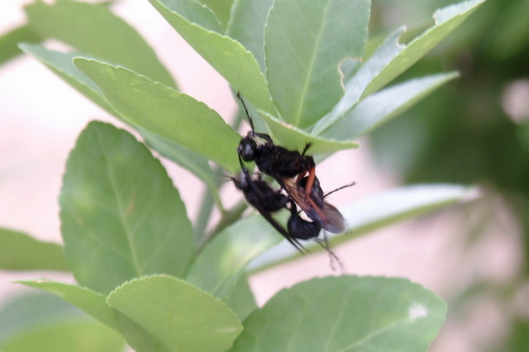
camera range to the green leaf @ 382,214 (cm): 18.5
camera range to point 282,196 (cm): 16.1
camera range to the mating wasp pair (cm): 16.1
camera range to point 203,135 (cm): 14.2
